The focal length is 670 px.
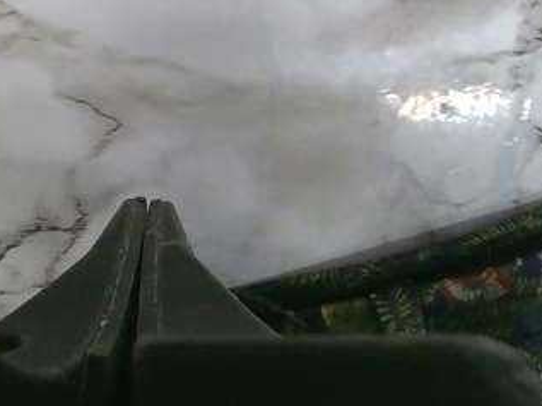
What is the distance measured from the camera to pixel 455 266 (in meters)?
0.199

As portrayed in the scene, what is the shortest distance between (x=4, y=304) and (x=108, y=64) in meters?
0.071

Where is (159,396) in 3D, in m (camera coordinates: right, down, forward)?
(-0.005, 0.009, 0.032)

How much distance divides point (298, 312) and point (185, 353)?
6.35 inches

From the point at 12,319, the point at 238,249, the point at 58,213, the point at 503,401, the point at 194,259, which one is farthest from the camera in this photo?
the point at 238,249

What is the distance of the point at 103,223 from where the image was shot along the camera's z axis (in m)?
0.173

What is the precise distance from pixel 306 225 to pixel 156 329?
11.4 centimetres

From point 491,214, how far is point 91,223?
11.6 centimetres

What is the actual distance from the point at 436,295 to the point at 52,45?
12.4cm

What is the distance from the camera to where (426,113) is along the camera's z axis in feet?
0.612

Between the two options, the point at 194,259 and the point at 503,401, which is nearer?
the point at 503,401

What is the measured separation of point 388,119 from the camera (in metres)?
0.184

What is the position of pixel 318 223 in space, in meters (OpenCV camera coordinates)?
(0.013, 0.005, 0.192)

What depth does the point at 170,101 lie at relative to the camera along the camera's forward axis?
0.164 metres

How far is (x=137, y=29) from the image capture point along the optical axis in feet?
0.504

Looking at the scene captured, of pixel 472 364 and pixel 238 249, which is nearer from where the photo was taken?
pixel 472 364

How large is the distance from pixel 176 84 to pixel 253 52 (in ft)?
0.068

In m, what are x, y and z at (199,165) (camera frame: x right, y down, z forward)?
(-0.019, -0.010, 0.174)

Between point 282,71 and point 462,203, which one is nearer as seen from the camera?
point 282,71

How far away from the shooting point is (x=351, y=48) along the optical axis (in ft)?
0.564

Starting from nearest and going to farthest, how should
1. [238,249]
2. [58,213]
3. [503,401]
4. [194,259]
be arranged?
[503,401] < [194,259] < [58,213] < [238,249]

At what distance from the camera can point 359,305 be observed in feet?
0.637

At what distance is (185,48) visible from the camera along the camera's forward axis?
6.26 inches
